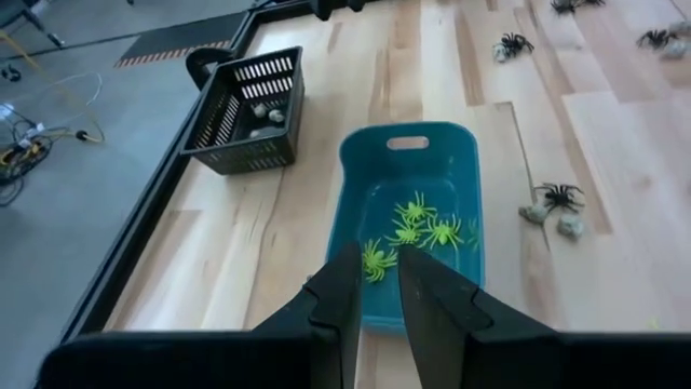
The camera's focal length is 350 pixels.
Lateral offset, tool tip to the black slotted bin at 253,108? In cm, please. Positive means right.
-13.1
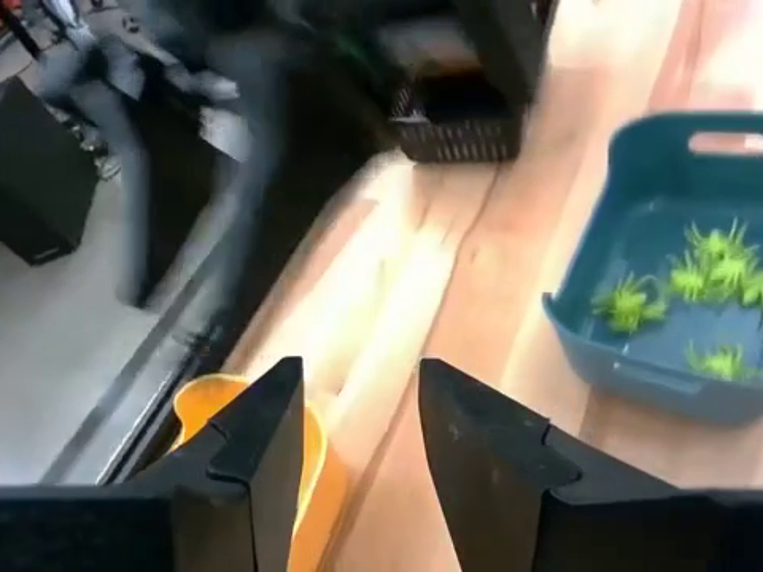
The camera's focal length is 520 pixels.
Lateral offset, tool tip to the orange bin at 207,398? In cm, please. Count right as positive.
-7.2
